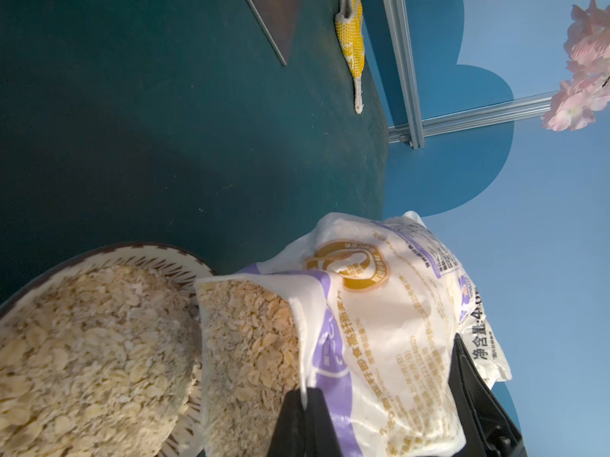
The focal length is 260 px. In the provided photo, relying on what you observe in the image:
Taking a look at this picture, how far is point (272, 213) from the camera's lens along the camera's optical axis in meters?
0.27

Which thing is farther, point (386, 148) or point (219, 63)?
point (386, 148)

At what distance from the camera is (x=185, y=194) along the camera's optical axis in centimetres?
18.6

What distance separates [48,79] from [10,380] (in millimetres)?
123

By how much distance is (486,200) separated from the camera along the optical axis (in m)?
0.65

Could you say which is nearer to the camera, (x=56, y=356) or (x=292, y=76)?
(x=56, y=356)

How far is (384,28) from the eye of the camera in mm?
517

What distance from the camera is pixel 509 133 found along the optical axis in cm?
65.6

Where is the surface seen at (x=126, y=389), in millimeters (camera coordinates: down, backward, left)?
(68, -112, 81)

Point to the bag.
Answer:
[380, 317]

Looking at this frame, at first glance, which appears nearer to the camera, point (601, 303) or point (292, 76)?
point (292, 76)

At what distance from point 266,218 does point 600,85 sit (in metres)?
0.38

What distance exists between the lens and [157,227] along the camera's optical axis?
169 millimetres

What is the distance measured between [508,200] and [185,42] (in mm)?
733

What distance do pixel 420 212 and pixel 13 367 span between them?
75.5 cm

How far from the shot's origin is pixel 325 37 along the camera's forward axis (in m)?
0.38

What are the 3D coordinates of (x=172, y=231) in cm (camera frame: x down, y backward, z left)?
(0.3, -17.7, 9.1)

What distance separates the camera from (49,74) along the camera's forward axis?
4.99 inches
